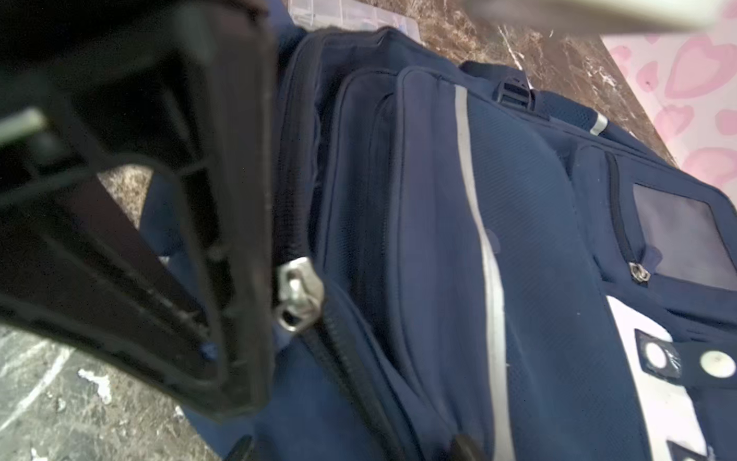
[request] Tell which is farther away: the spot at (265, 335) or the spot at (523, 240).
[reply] the spot at (523, 240)
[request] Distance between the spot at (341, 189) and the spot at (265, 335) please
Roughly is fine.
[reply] 3 inches
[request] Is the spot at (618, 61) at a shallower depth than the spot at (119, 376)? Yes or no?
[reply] no
